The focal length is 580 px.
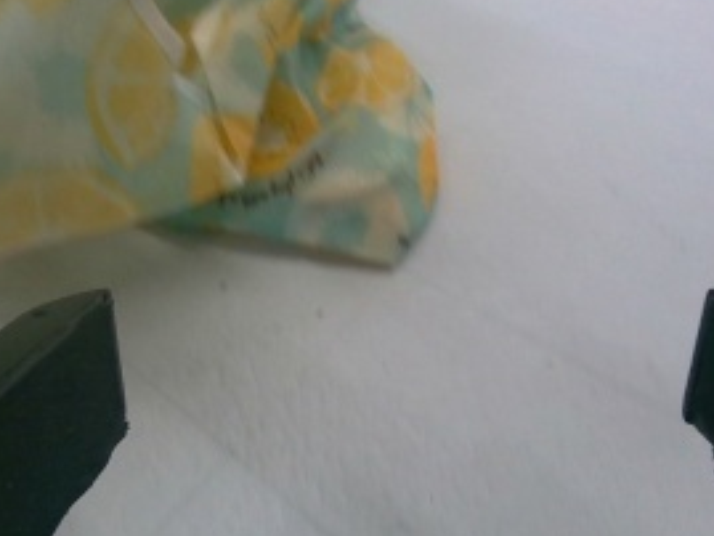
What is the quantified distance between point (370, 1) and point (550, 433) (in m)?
0.28

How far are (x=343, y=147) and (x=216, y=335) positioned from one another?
86 millimetres

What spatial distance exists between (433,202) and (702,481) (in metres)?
0.13

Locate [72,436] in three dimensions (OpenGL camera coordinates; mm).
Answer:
(-39, -23, -78)

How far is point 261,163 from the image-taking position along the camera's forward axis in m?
0.23

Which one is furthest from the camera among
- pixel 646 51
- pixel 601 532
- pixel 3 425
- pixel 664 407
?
pixel 646 51

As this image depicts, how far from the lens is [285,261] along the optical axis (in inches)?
8.82

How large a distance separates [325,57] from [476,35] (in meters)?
0.12

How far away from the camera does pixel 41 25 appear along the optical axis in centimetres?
16.2

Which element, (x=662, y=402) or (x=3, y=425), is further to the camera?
(x=662, y=402)

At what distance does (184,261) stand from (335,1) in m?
0.12

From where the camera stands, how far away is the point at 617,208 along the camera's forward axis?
9.34 inches

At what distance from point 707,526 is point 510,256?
10.7 cm

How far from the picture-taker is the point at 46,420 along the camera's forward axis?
7.2 cm

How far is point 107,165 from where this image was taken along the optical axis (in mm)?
182

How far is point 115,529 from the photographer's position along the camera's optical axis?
169 millimetres

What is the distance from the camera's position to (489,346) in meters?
0.20

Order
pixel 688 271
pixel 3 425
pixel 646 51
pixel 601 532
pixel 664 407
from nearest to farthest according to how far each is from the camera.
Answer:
pixel 3 425 < pixel 601 532 < pixel 664 407 < pixel 688 271 < pixel 646 51

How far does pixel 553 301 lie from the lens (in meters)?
0.21

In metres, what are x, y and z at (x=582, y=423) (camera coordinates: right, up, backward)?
(0.071, -0.049, -0.182)

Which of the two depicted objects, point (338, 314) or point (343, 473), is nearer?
point (343, 473)

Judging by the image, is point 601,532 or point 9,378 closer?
point 9,378

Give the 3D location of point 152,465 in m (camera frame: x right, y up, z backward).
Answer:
(-0.064, -0.062, -0.180)
